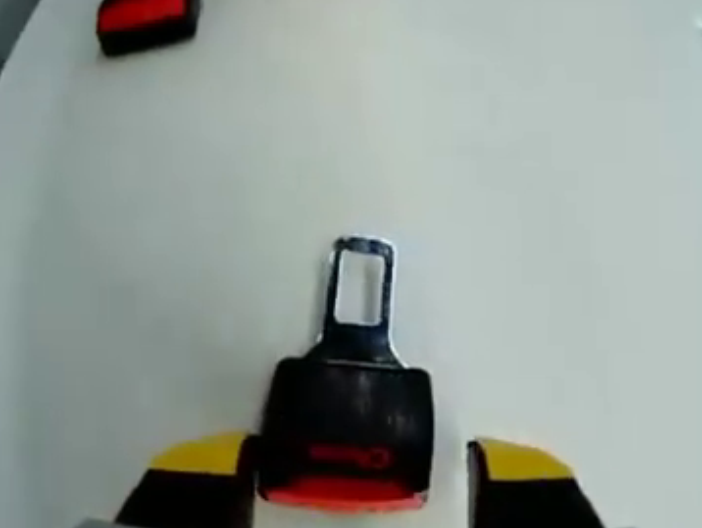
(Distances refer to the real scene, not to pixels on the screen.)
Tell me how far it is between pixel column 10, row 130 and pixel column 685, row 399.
36.7 centimeters

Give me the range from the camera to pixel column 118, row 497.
11.4 centimeters

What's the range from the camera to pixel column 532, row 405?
14.0 centimeters

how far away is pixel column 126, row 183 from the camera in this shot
15.0 centimeters

